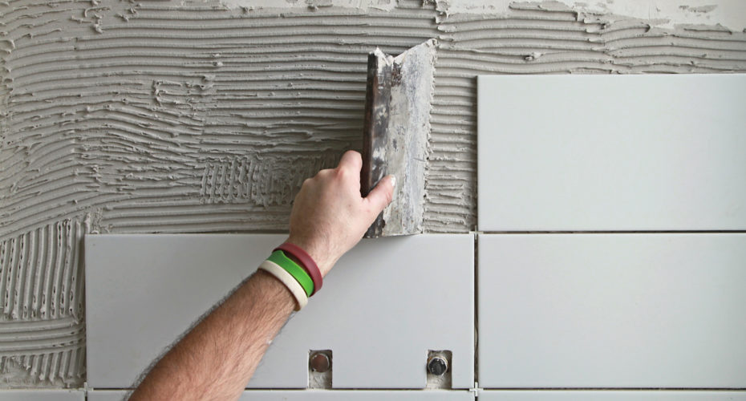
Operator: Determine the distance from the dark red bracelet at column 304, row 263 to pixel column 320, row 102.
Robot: 0.279 m.
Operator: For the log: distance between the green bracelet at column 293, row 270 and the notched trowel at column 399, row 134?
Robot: 0.240 m.
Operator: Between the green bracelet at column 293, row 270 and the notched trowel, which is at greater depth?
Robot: The notched trowel.
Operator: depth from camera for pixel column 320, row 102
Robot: 0.914 m.
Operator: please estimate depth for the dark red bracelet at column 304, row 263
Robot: 0.727 m.
